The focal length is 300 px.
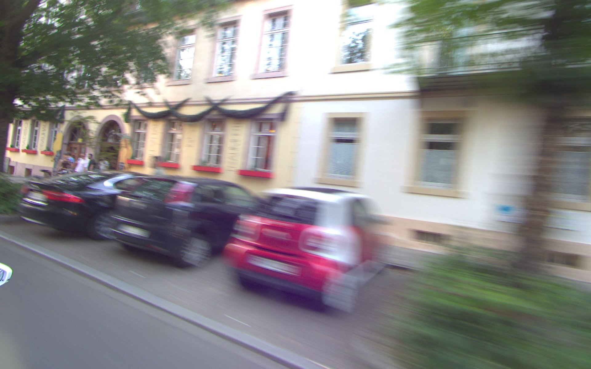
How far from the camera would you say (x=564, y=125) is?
2.58m

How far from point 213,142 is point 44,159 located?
1312 centimetres

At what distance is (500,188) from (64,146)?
21476 millimetres

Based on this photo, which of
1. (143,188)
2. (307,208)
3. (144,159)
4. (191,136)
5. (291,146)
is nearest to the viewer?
(307,208)

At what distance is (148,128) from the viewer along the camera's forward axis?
14294mm

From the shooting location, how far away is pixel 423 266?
6718 mm

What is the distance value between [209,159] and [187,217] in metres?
8.60

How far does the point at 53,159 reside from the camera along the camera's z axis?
1807cm

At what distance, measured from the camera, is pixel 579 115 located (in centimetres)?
252

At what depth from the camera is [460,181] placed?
26.7 feet

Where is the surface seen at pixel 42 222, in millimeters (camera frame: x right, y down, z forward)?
(-4656, 528, 5556)

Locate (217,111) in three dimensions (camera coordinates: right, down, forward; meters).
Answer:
(-3.20, -3.13, 12.22)

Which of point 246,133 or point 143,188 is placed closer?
point 143,188

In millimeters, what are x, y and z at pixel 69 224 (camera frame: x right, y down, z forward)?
(-4225, 569, 5637)

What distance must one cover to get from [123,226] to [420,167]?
24.9 ft

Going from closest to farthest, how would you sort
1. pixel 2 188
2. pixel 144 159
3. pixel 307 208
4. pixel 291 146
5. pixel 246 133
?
pixel 307 208 → pixel 2 188 → pixel 291 146 → pixel 246 133 → pixel 144 159

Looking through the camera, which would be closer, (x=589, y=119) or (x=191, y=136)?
(x=589, y=119)

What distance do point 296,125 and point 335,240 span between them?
7.37 metres

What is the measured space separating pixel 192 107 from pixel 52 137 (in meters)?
12.0

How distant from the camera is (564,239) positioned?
2.65m

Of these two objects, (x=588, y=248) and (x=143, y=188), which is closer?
(x=143, y=188)

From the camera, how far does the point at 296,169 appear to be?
34.4 feet

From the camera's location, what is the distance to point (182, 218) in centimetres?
482
